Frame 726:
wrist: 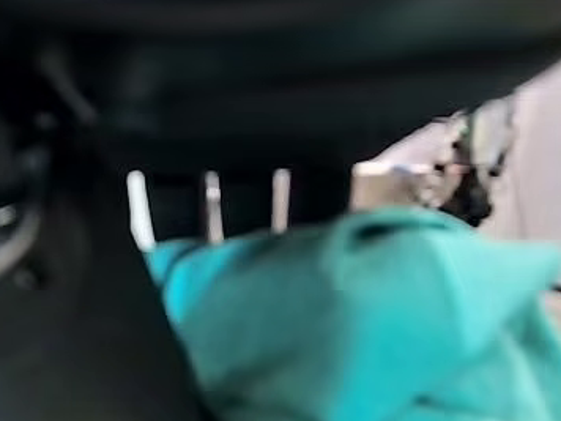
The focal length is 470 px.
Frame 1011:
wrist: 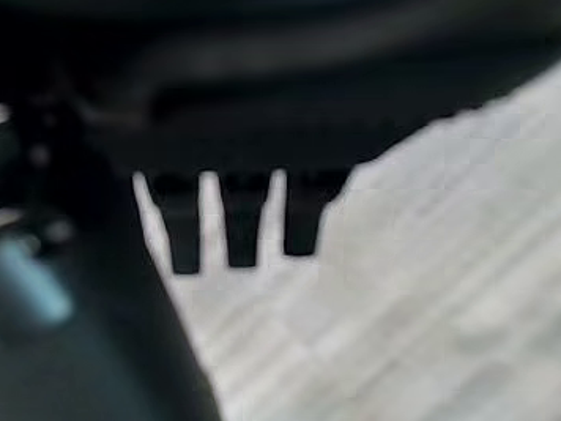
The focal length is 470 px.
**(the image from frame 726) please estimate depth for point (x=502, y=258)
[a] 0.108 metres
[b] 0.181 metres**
a

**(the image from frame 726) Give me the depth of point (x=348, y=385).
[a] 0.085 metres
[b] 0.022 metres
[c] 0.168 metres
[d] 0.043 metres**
a

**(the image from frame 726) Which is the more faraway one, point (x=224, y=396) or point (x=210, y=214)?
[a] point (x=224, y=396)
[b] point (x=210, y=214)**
b

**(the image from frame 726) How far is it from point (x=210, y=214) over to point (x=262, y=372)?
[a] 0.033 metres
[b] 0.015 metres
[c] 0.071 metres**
c

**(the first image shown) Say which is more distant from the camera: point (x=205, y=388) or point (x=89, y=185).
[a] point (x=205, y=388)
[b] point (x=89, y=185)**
a

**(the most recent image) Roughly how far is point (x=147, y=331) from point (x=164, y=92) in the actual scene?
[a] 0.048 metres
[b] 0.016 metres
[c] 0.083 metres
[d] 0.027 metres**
a

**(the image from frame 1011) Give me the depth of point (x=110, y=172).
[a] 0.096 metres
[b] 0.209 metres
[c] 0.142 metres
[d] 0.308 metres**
a

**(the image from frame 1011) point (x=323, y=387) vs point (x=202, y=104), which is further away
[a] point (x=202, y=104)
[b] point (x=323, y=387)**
b

